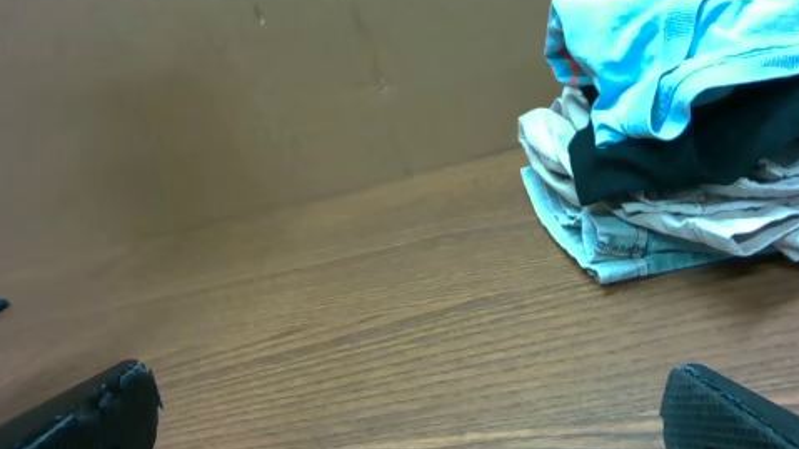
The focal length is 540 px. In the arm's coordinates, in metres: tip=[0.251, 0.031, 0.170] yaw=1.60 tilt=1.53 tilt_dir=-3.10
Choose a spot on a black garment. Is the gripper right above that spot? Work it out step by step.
Black garment: at (774, 112)
Going straight down, the gripper lands: below the picture
Error right in the picture ≈ 0.181 m
Error up in the picture ≈ 0.210 m
Picture right, in the arm's axes = (cos(yaw), sin(yaw)) = (cos(1.60), sin(1.60)) = (-0.029, 1.000)
Picture up, in the arm's axes = (-sin(yaw), cos(yaw)) = (-1.000, -0.029)
Move = error right × picture right + error up × picture up = 0.181 × (-0.029, 1.000) + 0.210 × (-1.000, -0.029) = (-0.215, 0.175) m
New position = tip + move = (0.251, 0.031) + (-0.215, 0.175) = (0.036, 0.206) m
Distance to move = √((-0.215)² + 0.175²) = 0.277 m
Lined up (within 0.02 m)? 0.277 ≥ 0.02, so no
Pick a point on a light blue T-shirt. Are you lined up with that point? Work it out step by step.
Light blue T-shirt: at (689, 25)
Going straight down, the gripper lands: below the picture
Error right in the picture ≈ 0.161 m
Error up in the picture ≈ 0.256 m
Picture right, in the arm's axes = (cos(yaw), sin(yaw)) = (cos(1.60), sin(1.60)) = (-0.029, 1.000)
Picture up, in the arm's axes = (-sin(yaw), cos(yaw)) = (-1.000, -0.029)
Move = error right × picture right + error up × picture up = 0.161 × (-0.029, 1.000) + 0.256 × (-1.000, -0.029) = (-0.261, 0.154) m
New position = tip + move = (0.251, 0.031) + (-0.261, 0.154) = (-0.010, 0.185) m
Distance to move = √((-0.261)² + 0.154²) = 0.303 m
Lined up (within 0.02 m)? 0.303 ≥ 0.02, so no
